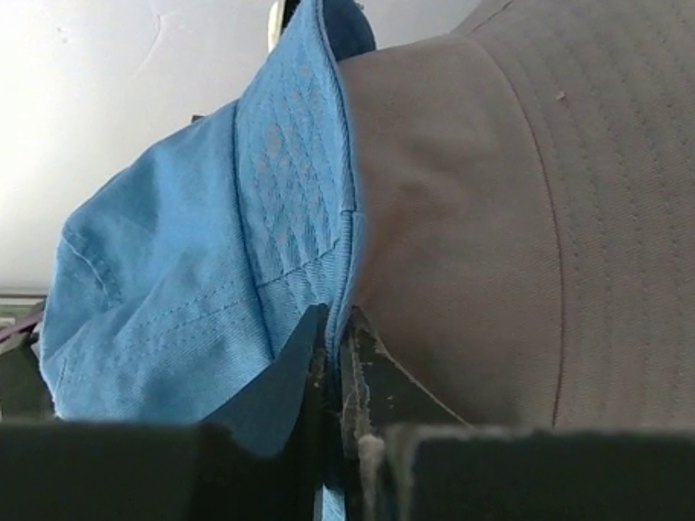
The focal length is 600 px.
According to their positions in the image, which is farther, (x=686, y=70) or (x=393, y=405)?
(x=686, y=70)

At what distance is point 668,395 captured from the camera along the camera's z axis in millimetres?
153

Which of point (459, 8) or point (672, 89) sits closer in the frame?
point (672, 89)

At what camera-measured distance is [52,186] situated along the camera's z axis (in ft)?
2.452

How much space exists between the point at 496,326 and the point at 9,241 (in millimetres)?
840

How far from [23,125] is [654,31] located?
27.22 inches

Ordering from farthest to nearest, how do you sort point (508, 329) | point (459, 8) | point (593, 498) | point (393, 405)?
point (459, 8)
point (508, 329)
point (393, 405)
point (593, 498)

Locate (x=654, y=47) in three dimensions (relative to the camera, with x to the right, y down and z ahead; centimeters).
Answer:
(8.5, -5.9, 16.2)

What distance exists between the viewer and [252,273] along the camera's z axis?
159 millimetres

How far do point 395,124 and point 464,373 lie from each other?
0.222 feet

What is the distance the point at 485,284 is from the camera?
0.152 meters

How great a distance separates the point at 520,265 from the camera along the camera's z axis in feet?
0.505

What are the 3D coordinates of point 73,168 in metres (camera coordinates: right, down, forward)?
(-0.339, -0.114, 0.728)

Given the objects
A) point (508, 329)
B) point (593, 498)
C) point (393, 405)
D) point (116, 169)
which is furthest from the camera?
point (116, 169)

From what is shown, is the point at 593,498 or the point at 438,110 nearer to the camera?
the point at 593,498

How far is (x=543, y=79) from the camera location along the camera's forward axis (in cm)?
16.9

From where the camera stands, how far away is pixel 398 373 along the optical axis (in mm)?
95

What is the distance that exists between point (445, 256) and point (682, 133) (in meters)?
0.072

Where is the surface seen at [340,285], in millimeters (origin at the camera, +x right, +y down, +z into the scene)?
(-2, 5, 133)

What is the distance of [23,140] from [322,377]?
2.369 ft

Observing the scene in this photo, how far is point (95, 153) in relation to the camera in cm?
71.1

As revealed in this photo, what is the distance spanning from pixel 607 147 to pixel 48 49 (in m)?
0.613

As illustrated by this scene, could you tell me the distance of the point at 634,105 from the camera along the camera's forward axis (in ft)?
0.525
